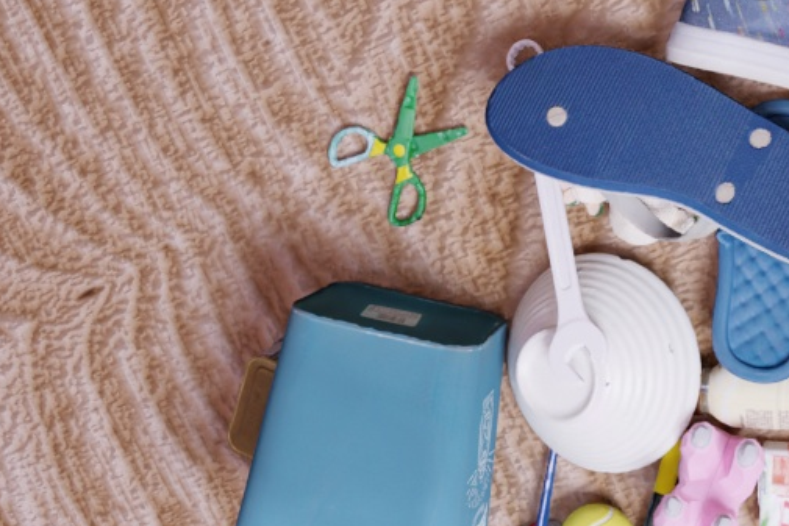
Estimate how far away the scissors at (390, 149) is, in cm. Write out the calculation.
Opposite edges: (418, 78), (330, 166)
True size across the view ~ 10.1 cm
Apparent size = sqrt((418 - 330)**2 + (166 - 78)**2) = 124 px
Focal length ~ 1430 px
Depth = focal length * true size / apparent size = 1430 * 10.1 / 124 = 116.5 cm
